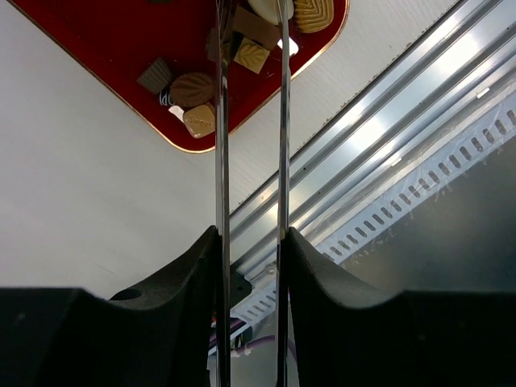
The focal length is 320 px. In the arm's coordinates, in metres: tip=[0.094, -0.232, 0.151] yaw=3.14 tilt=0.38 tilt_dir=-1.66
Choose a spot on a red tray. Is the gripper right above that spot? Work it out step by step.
Red tray: at (115, 38)
Where the gripper would land: (247, 137)
Error right in the image ≈ -0.095 m
Error up in the image ≈ 0.077 m
Image right, in the arm's axes = (cos(yaw), sin(yaw)) = (cos(3.14), sin(3.14)) = (-1.000, 0.002)
Image up, in the arm's axes = (-sin(yaw), cos(yaw)) = (-0.002, -1.000)
Move = error right × image right + error up × image up = -0.095 × (-1.000, 0.002) + 0.077 × (-0.002, -1.000) = (0.095, -0.077) m
New position = tip + move = (0.094, -0.232) + (0.095, -0.077) = (0.189, -0.309) m
Distance to move = √(0.095² + (-0.077)²) = 0.122 m
Lined up (within 0.02 m)? 0.122 ≥ 0.02, so no
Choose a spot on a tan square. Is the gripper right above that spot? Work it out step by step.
Tan square: at (251, 56)
Where the gripper would land: (247, 137)
Error right in the image ≈ 0.004 m
Error up in the image ≈ 0.067 m
Image right, in the arm's axes = (cos(yaw), sin(yaw)) = (cos(3.14), sin(3.14)) = (-1.000, 0.002)
Image up, in the arm's axes = (-sin(yaw), cos(yaw)) = (-0.002, -1.000)
Move = error right × image right + error up × image up = 0.004 × (-1.000, 0.002) + 0.067 × (-0.002, -1.000) = (-0.004, -0.067) m
New position = tip + move = (0.094, -0.232) + (-0.004, -0.067) = (0.090, -0.299) m
Distance to move = √((-0.004)² + (-0.067)²) = 0.067 m
Lined up (within 0.02 m)? 0.067 ≥ 0.02, so no
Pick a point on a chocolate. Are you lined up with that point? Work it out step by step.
Chocolate: at (192, 89)
Where the gripper would land: (247, 137)
Error right in the image ≈ -0.040 m
Error up in the image ≈ 0.044 m
Image right, in the arm's axes = (cos(yaw), sin(yaw)) = (cos(3.14), sin(3.14)) = (-1.000, 0.002)
Image up, in the arm's axes = (-sin(yaw), cos(yaw)) = (-0.002, -1.000)
Move = error right × image right + error up × image up = -0.040 × (-1.000, 0.002) + 0.044 × (-0.002, -1.000) = (0.040, -0.044) m
New position = tip + move = (0.094, -0.232) + (0.040, -0.044) = (0.134, -0.276) m
Distance to move = √(0.040² + (-0.044)²) = 0.059 m
Lined up (within 0.02 m)? 0.059 ≥ 0.02, so no
